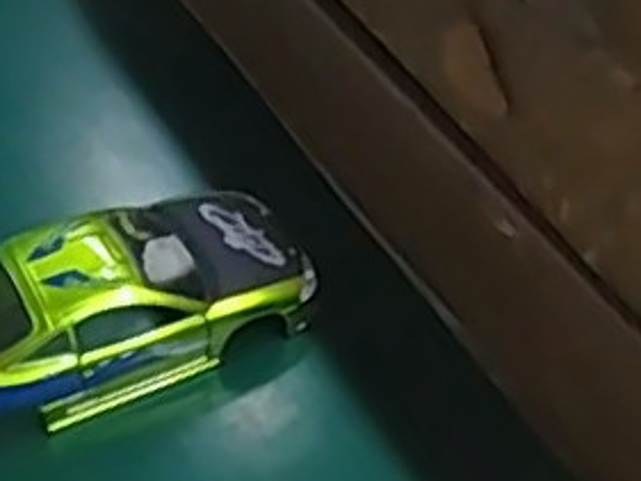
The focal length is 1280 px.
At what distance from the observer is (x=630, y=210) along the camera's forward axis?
31.4cm

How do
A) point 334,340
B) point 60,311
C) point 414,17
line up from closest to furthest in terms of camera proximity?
point 60,311 → point 414,17 → point 334,340

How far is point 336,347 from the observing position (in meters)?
0.730

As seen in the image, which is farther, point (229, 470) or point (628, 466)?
point (229, 470)

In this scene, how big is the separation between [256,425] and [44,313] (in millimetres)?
417

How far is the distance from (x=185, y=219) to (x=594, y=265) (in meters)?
0.122

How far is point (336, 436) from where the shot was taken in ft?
2.451

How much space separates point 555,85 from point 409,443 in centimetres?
45.3

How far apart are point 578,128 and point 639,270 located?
0.038 meters

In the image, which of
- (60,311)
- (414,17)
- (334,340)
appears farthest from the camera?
(334,340)

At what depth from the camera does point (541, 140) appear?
333mm

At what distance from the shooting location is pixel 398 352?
28.74 inches

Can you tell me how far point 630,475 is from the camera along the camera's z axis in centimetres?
34.3

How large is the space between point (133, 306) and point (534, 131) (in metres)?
0.116

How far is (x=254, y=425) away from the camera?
74.4 cm

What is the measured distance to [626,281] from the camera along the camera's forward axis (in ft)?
1.065

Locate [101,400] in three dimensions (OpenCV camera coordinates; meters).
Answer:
(-0.061, 0.044, 0.353)

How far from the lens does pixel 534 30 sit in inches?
12.62

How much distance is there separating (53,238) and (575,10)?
15.1 cm

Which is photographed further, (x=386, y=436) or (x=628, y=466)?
(x=386, y=436)

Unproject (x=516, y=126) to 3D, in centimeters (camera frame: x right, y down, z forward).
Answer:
(5.2, -3.0, 34.1)

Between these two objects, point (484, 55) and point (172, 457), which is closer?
point (484, 55)

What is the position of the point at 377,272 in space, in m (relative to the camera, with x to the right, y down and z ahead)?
(0.031, 0.018, 0.715)
